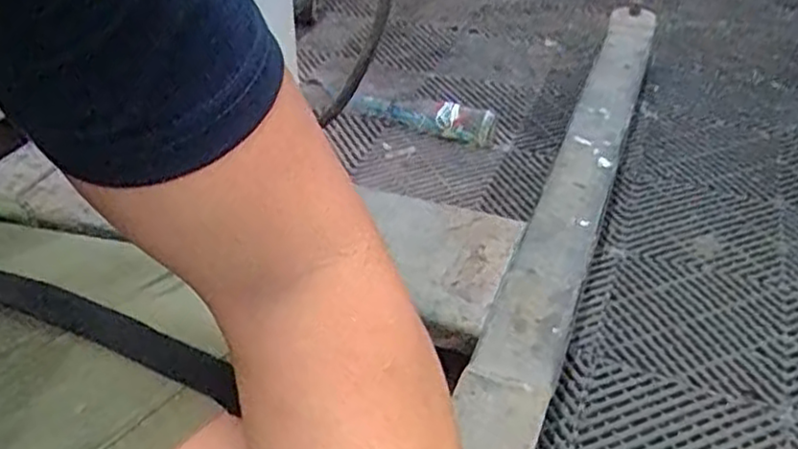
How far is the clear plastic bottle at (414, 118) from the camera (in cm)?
121.9
